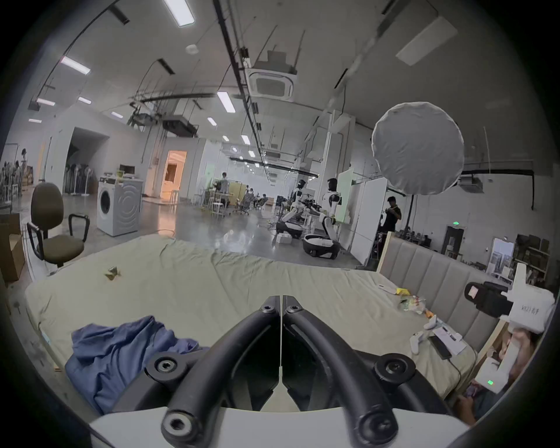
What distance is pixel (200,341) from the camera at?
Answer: Somewhere near 14.5 inches.
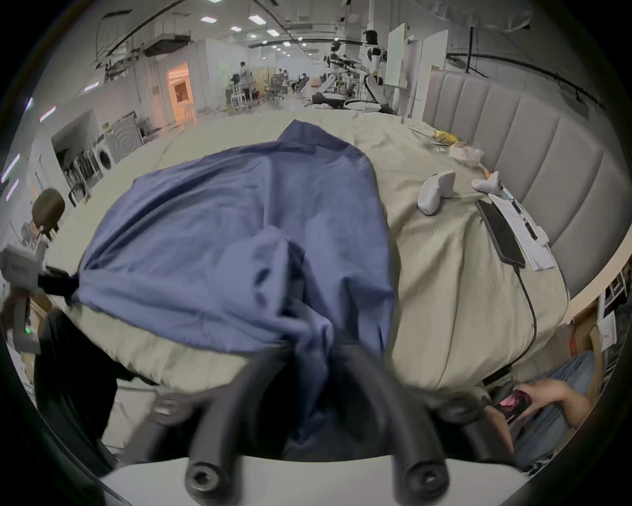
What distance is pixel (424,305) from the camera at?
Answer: Somewhere near 6.6 inches.
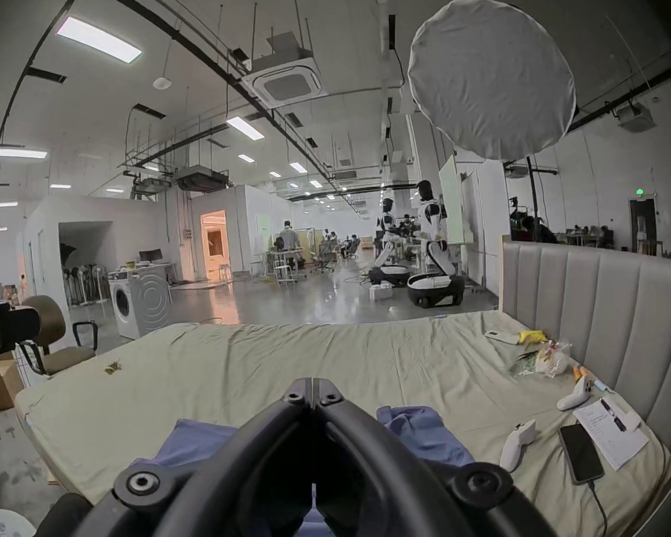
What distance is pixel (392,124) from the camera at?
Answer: Somewhere near 265.0 inches.
